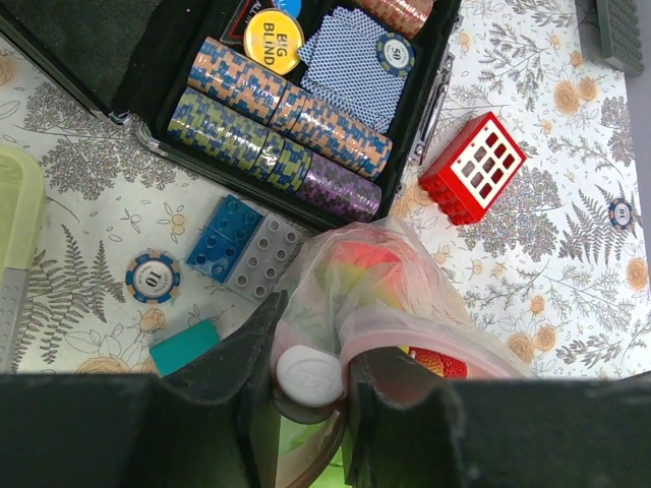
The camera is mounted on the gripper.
Estimate the real-world distance between the red block near (473, 168) and the open black case near (137, 112). (in millimetres)
Answer: 298 mm.
The spot at pixel (474, 301) — depth (millimetres)?
Answer: 453 mm.
What's the z-distance of the open black case near (137, 112) from the camera (millimetres)?
Answer: 300 mm.
Measure the straight-line distance from the loose chip near (155, 277) to the teal block near (184, 346). (in millimetres)
Answer: 58 mm.
how far away is the spot at pixel (238, 459) from the spot at pixel (497, 23)
(in millimetres)
Answer: 547 mm.
camera to the red block near (473, 168) distance pls
(in millimetres)
Answer: 421 mm.
Range to the teal block near (184, 346) (millimetres)?
Answer: 332 mm.
How much farther off is the spot at pixel (545, 340) than the loose chip near (155, 277) (millimetres)?
Answer: 155 mm.
